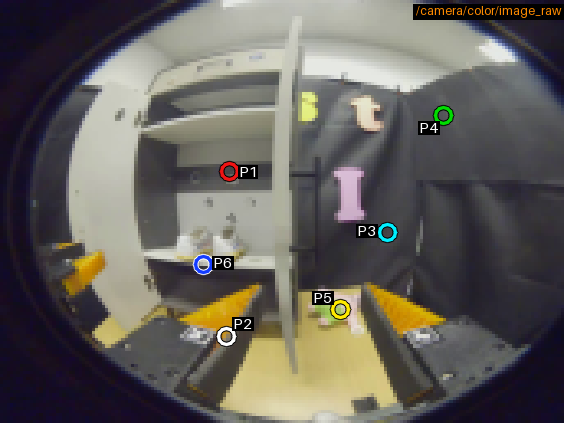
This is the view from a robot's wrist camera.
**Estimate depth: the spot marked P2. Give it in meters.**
0.077

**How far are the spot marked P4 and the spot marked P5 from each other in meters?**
1.124

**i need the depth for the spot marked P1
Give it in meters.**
0.711

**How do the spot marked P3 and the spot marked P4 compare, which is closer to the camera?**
spot marked P4

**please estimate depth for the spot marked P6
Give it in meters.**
0.478

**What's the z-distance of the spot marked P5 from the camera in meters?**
0.600

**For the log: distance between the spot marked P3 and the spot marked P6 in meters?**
0.943

